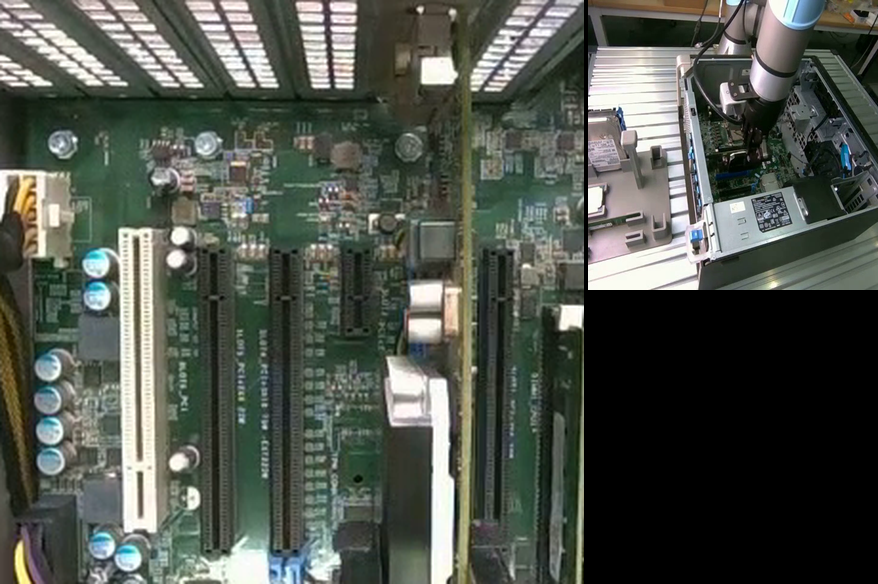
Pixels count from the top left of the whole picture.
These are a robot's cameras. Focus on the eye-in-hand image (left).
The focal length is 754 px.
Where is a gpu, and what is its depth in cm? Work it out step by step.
Pixel: (417, 478)
Edges: (384, 551), (452, 551)
Span in pixels = 452 - 384 = 68 px
Physical span ≈ 1.2 cm
Distance = focal length * physical span / span in pixels = 754 * 1.2 / 68 = 13.3 cm
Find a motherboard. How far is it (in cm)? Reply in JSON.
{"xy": [249, 174], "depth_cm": 22.1}
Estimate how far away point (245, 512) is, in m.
0.227
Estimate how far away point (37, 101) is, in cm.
21.7
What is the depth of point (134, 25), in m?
0.152
